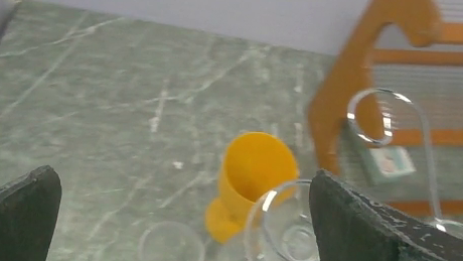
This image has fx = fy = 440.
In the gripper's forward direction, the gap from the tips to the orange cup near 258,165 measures 0.21 metres.
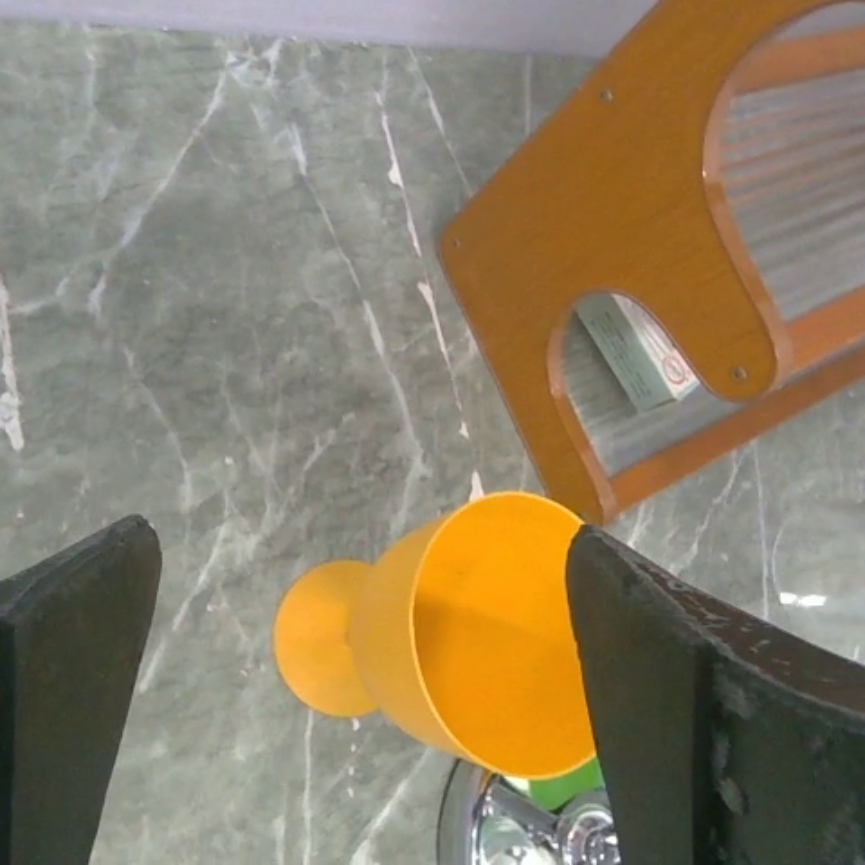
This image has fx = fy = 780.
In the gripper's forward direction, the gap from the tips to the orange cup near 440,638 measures 0.06 metres.
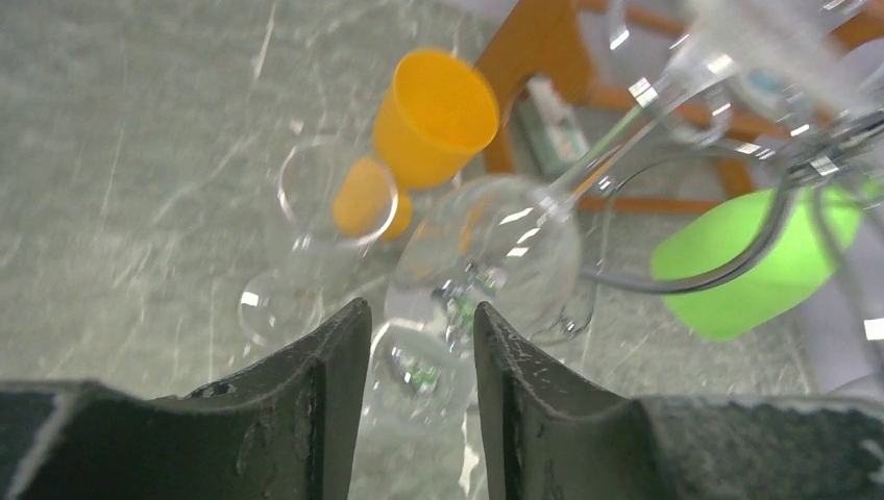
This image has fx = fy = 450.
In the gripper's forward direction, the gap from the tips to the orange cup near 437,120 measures 0.24 metres.
